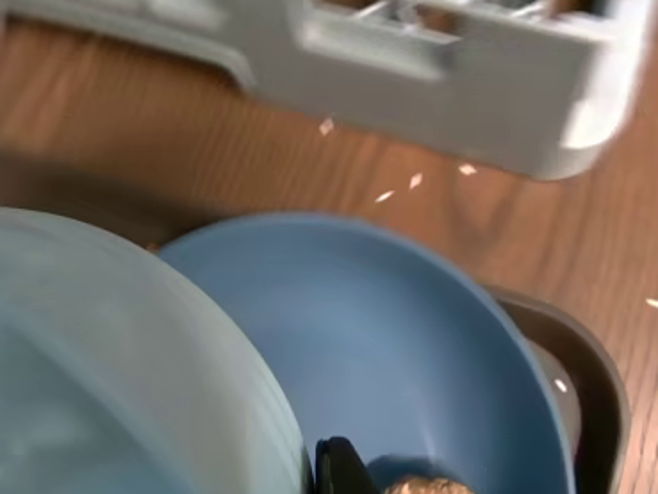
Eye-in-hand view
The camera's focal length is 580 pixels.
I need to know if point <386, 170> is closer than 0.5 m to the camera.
Yes.

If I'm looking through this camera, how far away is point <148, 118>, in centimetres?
I'd say 30.5 cm.

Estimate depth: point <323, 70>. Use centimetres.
Approximately 25.5 cm.

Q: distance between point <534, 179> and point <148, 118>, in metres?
Somewhere around 0.198 m.

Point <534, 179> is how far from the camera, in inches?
Somewhere near 11.1 in.

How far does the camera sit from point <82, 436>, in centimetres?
It's roughly 11.2 cm from the lens.

